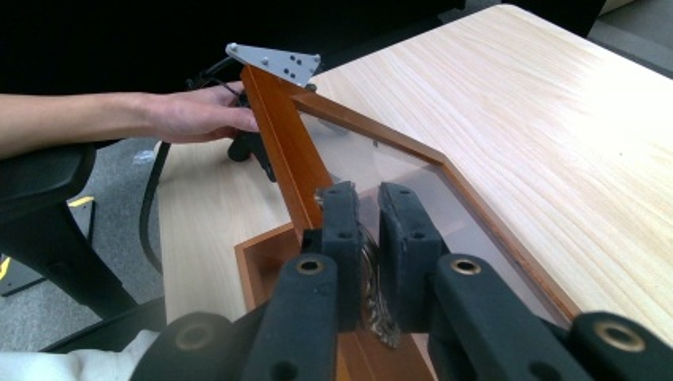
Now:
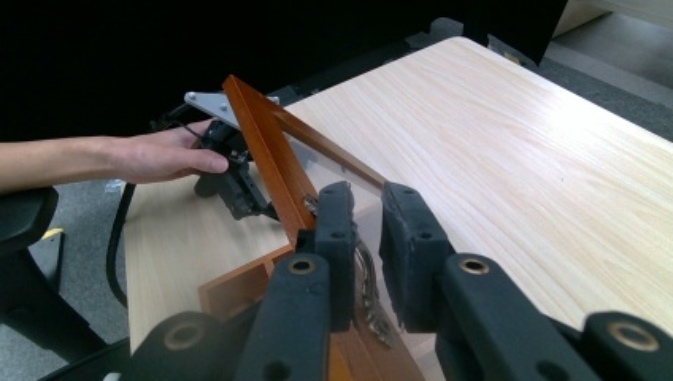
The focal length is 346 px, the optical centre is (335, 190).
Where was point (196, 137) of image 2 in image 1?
[234, 95]
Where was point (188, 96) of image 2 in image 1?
[229, 47]
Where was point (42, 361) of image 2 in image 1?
[75, 320]
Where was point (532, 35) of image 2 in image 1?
[578, 11]
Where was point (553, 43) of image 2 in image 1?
[599, 22]
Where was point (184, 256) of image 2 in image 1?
[217, 218]
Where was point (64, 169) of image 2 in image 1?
[103, 124]
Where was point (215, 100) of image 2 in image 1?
[256, 54]
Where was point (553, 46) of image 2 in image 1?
[599, 25]
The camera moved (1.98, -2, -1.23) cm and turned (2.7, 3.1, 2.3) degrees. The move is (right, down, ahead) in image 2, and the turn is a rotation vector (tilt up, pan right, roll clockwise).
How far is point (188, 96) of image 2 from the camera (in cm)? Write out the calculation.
In image 1: (229, 47)
Lens distortion: small
With the camera's turn undone = (229, 47) rotated by (-2.7, -3.1, -2.3) degrees = (205, 68)
Disparity in y = 68 - 96 = -28 px
Pixels from centre = 68 - 190 = -122 px
Depth = (focal length × move down - pixels from centre × move ahead) / disparity = (346 × (-2) - (-122) × (-1.23)) / (-28) = (-692 - 150.06) / (-28) = -842.06 / (-28) = 30.1 cm
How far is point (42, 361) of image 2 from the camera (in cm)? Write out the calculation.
In image 1: (75, 320)
Lens distortion: small
With the camera's turn undone = (75, 320) rotated by (-2.7, -3.1, -2.3) degrees = (45, 357)
Disparity in y = 357 - 361 = -4 px, too small to triangulate
Depth ≈ 106.2 cm
